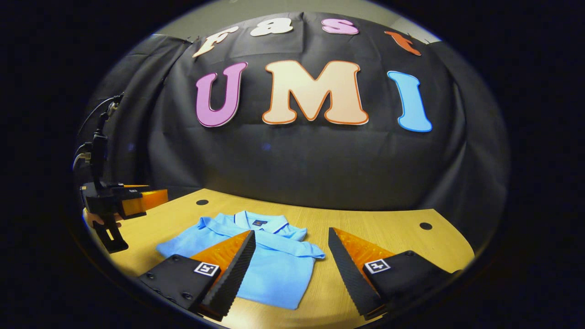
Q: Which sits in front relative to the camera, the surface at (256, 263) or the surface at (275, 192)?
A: the surface at (256, 263)
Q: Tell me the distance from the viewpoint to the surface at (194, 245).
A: roughly 9.5 inches
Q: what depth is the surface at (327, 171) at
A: roughly 18.8 inches
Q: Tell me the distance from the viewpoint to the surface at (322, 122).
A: roughly 17.6 inches
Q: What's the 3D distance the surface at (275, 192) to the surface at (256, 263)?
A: roughly 13.2 inches
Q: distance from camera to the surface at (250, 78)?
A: roughly 17.6 inches
